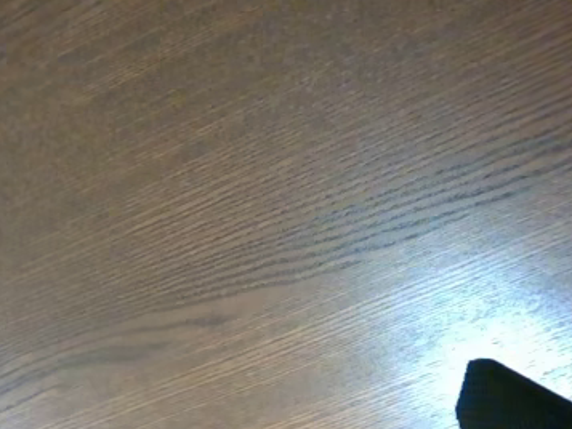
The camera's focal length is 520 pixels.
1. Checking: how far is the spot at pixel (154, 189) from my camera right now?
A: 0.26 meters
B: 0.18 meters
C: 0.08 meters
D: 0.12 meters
A: 0.26 meters
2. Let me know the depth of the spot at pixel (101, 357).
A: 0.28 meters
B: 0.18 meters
A: 0.28 meters
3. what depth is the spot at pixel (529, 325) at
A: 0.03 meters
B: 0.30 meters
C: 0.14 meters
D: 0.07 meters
B: 0.30 meters
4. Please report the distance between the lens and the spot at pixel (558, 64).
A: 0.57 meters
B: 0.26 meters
B: 0.26 meters
